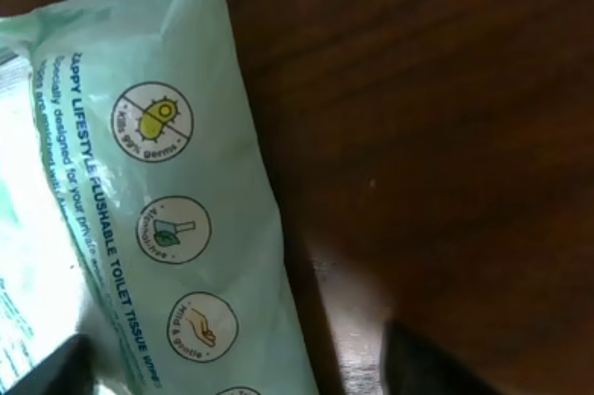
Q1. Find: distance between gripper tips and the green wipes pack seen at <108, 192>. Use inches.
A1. 1.6 in

